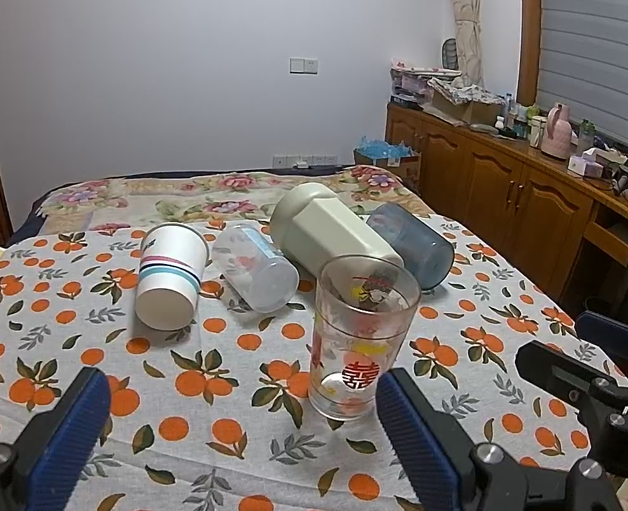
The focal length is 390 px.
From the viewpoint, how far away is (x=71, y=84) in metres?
1.685

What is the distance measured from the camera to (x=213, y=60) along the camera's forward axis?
1.930m

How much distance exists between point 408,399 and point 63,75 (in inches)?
90.16

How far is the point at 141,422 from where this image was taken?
23.3cm

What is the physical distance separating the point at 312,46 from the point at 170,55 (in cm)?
81.9

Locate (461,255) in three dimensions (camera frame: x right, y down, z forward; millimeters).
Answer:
(207, -1, 520)

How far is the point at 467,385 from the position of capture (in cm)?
30.7

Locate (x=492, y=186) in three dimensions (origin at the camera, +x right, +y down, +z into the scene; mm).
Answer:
(841, -317, 1672)

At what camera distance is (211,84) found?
6.544ft

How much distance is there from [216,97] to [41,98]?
1013 millimetres

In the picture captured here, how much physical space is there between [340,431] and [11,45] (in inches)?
93.12

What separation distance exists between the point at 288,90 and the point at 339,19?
0.563 metres

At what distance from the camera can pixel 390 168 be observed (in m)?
2.101

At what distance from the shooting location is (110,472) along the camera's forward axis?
19.2 cm

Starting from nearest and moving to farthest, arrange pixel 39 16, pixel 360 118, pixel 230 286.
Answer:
pixel 230 286 → pixel 39 16 → pixel 360 118

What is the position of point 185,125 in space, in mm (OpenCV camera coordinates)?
(-711, -748, 2055)

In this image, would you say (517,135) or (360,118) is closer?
(517,135)

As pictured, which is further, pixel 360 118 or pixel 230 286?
pixel 360 118

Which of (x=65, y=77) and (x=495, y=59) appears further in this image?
(x=495, y=59)

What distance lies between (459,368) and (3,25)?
2441 mm

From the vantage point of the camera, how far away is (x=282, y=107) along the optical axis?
221.3 centimetres

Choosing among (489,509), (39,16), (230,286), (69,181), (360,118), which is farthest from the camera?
(360,118)

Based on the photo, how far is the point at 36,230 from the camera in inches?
37.16
